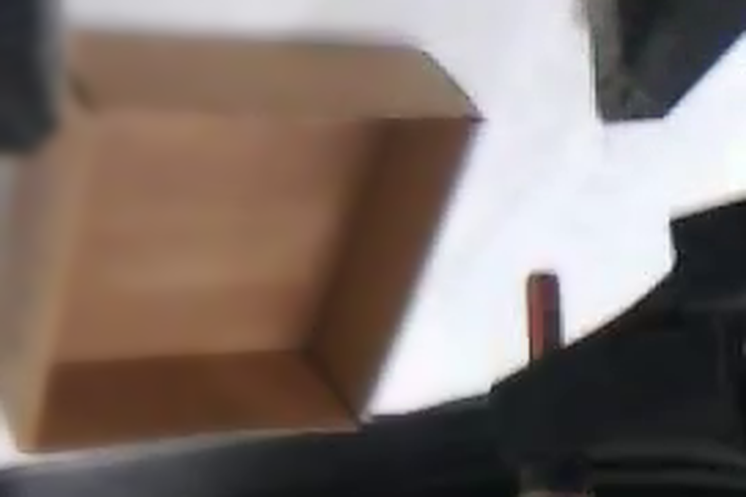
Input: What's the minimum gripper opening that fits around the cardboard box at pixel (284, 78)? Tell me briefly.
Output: About 16.6 centimetres across.
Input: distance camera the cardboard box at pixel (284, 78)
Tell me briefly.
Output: 47.8 centimetres.
